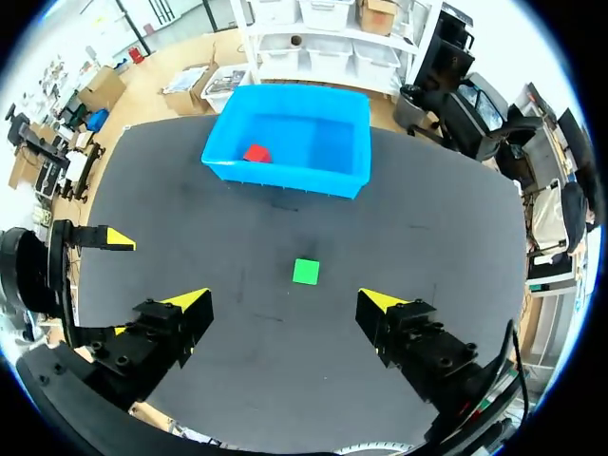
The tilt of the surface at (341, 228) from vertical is 90 degrees.
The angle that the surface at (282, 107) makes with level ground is 84 degrees.
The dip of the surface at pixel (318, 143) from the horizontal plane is 1 degree.
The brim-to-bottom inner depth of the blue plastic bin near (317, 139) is 2.7in.
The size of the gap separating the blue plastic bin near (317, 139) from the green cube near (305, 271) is 3.6in.
